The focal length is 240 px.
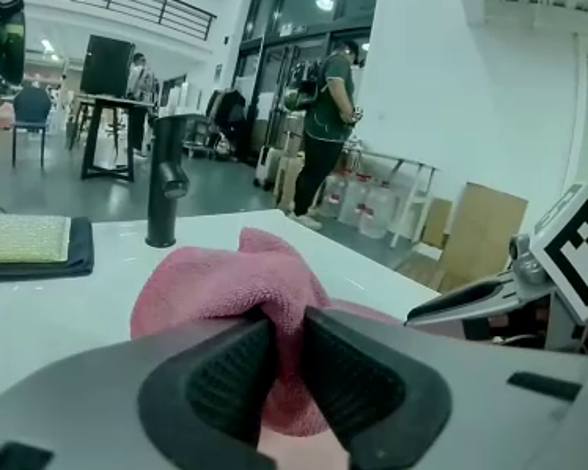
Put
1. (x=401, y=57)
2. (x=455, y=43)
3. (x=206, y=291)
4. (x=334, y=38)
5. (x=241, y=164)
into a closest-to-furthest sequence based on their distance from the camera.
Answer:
1. (x=206, y=291)
2. (x=455, y=43)
3. (x=401, y=57)
4. (x=334, y=38)
5. (x=241, y=164)

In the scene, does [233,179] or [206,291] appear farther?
[233,179]

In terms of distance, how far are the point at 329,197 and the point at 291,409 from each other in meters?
2.50

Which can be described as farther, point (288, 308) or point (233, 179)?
point (233, 179)

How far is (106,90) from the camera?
136.6 cm

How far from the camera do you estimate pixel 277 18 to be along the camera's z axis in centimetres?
364.2

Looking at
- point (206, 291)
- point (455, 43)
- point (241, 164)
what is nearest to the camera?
point (206, 291)

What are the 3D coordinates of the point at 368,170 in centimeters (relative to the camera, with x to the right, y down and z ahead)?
(83.0, -69.4, 250.1)

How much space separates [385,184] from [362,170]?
18.04 inches

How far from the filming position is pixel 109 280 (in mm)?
235

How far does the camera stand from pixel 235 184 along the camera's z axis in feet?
9.68

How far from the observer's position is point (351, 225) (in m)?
2.38

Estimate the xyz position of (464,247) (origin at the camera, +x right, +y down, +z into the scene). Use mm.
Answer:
(1717, 180, 2163)

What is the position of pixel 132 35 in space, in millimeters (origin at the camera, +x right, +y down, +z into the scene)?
(-3360, -3989, 3229)

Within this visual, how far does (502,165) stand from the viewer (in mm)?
1856

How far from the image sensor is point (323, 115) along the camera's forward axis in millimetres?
1691

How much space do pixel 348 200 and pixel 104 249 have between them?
7.422 ft

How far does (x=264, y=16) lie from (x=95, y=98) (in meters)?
4.53

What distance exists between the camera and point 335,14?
2.81 m

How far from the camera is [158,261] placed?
29.5 centimetres

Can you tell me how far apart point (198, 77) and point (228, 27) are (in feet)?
4.72

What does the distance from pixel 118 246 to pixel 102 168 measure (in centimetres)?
246.7

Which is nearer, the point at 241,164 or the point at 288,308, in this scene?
the point at 288,308
